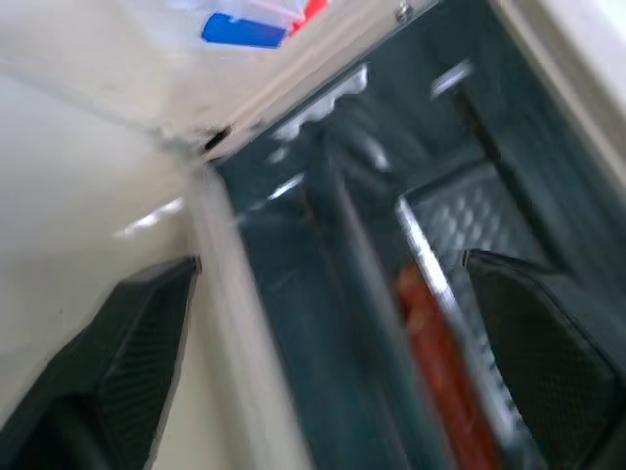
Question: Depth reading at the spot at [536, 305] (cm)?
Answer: 7.0

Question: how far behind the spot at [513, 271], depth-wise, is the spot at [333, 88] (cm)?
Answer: 13.3

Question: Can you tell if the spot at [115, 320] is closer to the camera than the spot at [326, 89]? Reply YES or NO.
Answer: YES

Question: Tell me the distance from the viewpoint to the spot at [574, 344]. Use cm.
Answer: 6.1

